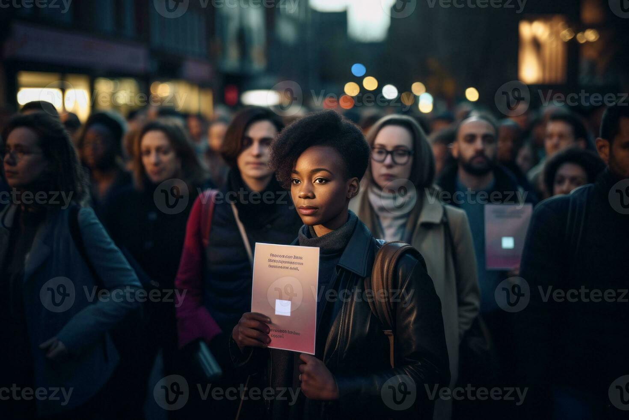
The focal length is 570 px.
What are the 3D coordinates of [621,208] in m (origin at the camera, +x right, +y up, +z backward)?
(1.51, 0.01, -2.80)

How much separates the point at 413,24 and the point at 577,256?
44.3m

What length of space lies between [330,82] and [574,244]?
75203 mm

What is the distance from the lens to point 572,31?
61.8 ft

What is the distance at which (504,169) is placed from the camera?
17.6 ft

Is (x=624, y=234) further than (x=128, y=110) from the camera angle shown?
No

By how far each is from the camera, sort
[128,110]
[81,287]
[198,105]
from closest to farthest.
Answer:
[81,287], [128,110], [198,105]

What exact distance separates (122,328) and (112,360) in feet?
0.70

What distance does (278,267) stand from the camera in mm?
2254

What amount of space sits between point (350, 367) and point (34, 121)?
2.54 metres

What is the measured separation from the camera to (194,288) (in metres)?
3.95

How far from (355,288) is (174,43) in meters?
31.9

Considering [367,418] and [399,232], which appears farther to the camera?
[399,232]

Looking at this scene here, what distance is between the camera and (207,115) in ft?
114

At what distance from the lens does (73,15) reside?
21.3 m

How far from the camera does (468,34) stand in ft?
90.7

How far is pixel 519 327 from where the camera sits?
3006 millimetres

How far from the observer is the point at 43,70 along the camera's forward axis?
19.2m

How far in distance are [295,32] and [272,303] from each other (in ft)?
219

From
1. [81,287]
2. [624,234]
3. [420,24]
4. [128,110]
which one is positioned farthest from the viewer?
[420,24]

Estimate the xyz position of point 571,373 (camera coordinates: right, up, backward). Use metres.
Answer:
(1.28, -0.81, -2.83)

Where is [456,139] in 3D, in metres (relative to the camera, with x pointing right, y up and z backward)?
(1.37, 0.68, -5.48)

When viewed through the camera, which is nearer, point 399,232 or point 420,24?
point 399,232
